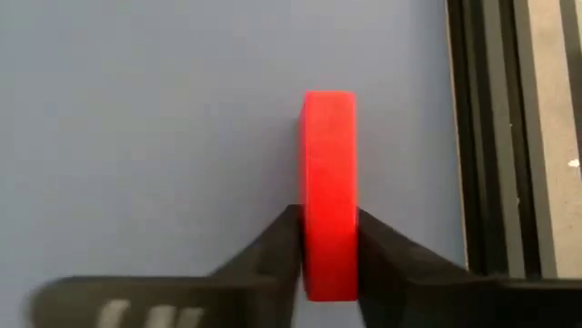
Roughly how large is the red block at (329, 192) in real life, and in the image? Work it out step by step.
Physical size ≈ 5.8 cm
Endpoints: (328, 91), (332, 300)
Apparent size = √((332 - 328)² + (300 - 91)²) = 209 px
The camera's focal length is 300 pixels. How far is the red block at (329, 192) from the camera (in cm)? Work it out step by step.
Distance = focal length × physical size / apparent size = 300 × 5.8 / 209 = 8.3 cm
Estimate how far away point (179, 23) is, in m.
0.102
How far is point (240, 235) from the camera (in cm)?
9.7
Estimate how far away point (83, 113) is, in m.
0.096
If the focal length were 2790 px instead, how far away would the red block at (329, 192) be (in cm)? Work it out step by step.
Distance = focal length × physical size / apparent size = 2790 × 5.8 / 209 = 77.4 cm
